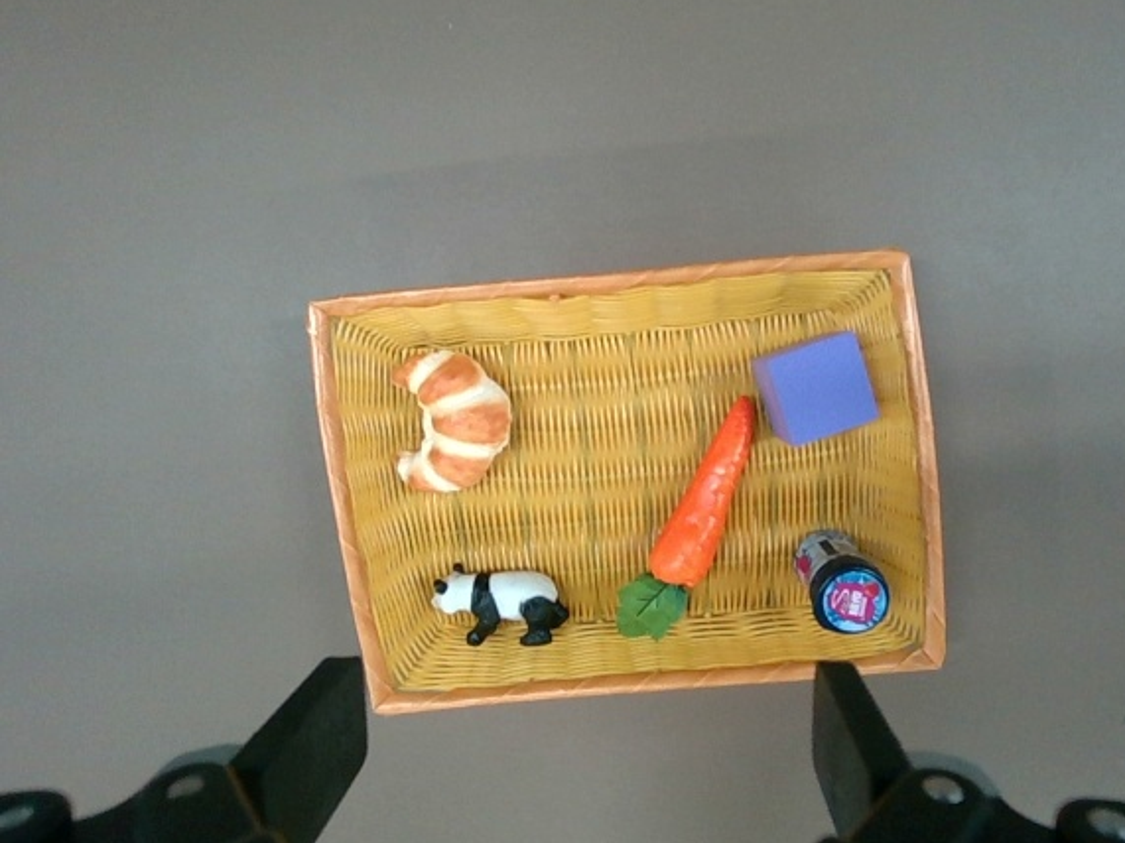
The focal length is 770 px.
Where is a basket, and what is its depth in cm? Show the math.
Pixel: (623, 369)
Edges: (335, 508), (934, 455)
Apparent span = √((934 - 335)² + (508 - 455)²) = 601 px
Real span ≈ 39.7 cm
Depth = focal length · real span / apparent span = 770 · 39.7 / 601 = 50.9 cm
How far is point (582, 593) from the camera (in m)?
0.573
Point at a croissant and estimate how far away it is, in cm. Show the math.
Pixel: (465, 420)
Edges: (450, 350), (456, 488)
Apparent span = √((456 - 450)² + (488 - 350)²) = 138 px
Real span ≈ 9.5 cm
Depth = focal length · real span / apparent span = 770 · 9.5 / 138 = 53.0 cm
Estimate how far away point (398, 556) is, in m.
0.550
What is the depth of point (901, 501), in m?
0.523
